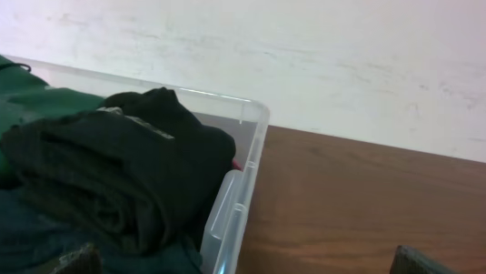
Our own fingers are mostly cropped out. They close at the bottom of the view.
tool tip to the green garment near (6, 97):
0.268 m
